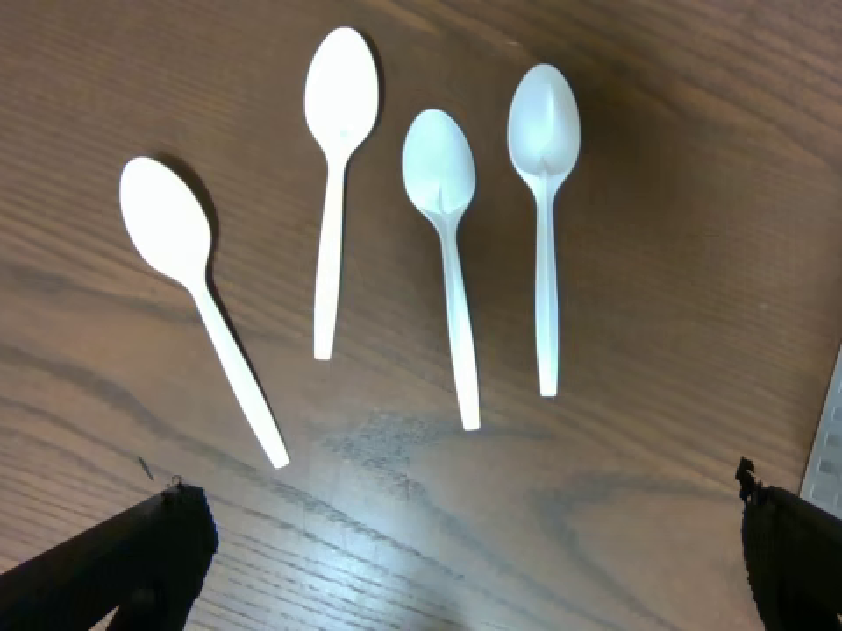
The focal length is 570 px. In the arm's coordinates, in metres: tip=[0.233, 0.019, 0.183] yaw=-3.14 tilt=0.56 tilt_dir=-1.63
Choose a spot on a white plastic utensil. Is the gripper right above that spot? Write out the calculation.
White plastic utensil: pixel (542, 111)
Spot straight below the gripper: (453, 422)
Error right in the picture ≈ 0.043 m
Error up in the picture ≈ 0.159 m
Picture right, in the arm's axes = (cos(yaw), sin(yaw)) = (cos(-3.14), sin(-3.14)) = (-1.000, -0.002)
Picture up, in the arm's axes = (-sin(yaw), cos(yaw)) = (0.002, -1.000)
Move = error right × picture right + error up × picture up = 0.043 × (-1.000, -0.002) + 0.159 × (0.002, -1.000) = (-0.043, -0.159) m
Target = tip + move = (0.233, 0.019) + (-0.043, -0.159) = (0.190, -0.140) m
Length of the move = √((-0.043)² + (-0.159)²) = 0.165 m
Lined up (within 0.02 m)? 0.165 ≥ 0.02, so no
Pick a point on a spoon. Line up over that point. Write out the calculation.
Spoon: pixel (164, 216)
Spot straight below the gripper: (453, 422)
Error right in the picture ≈ -0.147 m
Error up in the picture ≈ 0.100 m
Picture right, in the arm's axes = (cos(yaw), sin(yaw)) = (cos(-3.14), sin(-3.14)) = (-1.000, -0.002)
Picture up, in the arm's axes = (-sin(yaw), cos(yaw)) = (0.002, -1.000)
Move = error right × picture right + error up × picture up = -0.147 × (-1.000, -0.002) + 0.100 × (0.002, -1.000) = (0.147, -0.100) m
Target = tip + move = (0.233, 0.019) + (0.147, -0.100) = (0.380, -0.081) m
Length of the move = √(0.147² + (-0.100)²) = 0.178 m
Lined up to begin with (within 0.02 m)? 0.178 ≥ 0.02, so no
